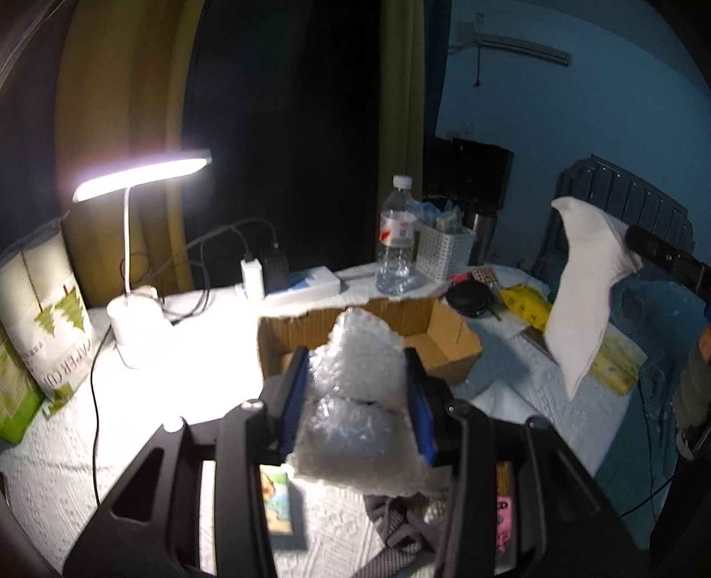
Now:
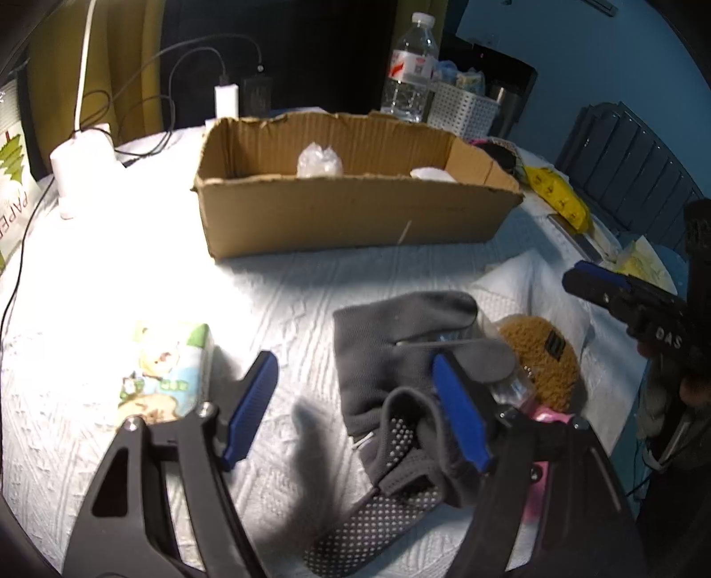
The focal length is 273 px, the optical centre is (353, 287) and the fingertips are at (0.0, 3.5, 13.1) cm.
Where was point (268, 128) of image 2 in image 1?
[295, 323]
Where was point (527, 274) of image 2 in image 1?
[488, 405]
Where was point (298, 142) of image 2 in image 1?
[317, 329]
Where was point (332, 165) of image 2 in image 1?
[344, 348]
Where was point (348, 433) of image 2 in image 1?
[370, 519]
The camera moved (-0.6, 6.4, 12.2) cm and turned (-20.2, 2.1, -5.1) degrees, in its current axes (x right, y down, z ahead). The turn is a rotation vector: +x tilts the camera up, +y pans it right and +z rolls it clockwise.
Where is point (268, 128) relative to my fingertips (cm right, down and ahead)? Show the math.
Same point in image 1: (295, 323)
Lens distortion: too large to triangulate
Depth by eye ≈ 21.4 cm
Right of the camera ≈ -7.9 cm
Down from the camera ≈ -14.7 cm
Offset = (right, down, depth) - fingertips = (-7.9, -14.7, 21.4) - (0.0, 3.5, 13.1) = (-7.9, -18.2, 8.3) cm
Between the fingers? no
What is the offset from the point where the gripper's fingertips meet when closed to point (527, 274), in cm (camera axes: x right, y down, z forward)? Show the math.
Same point in image 1: (488, 405)
Lens distortion: significant, but it mostly cancels in the depth
Without the rotation = (488, 405) rotated by (20.2, -2.1, 5.1) degrees = (459, 311)
Disparity in x = 459 - 527 = -68 px
Pixels from centre = 459 - 353 = 106 px
Depth = (focal length · move right - pixels from centre · move ahead) / disparity = (273 · (-0.6) - 106 · 12.2) / (-68) = (-163.8 - 1293.2) / (-68) = -1457 / (-68) = 21.4 cm
Right of the camera ≈ 16.0 cm
Down from the camera ≈ -1.2 cm
Offset = (right, down, depth) - fingertips = (16.0, -1.2, 21.4) - (0.0, 3.5, 13.1) = (16.0, -4.7, 8.3) cm
Between the fingers? no
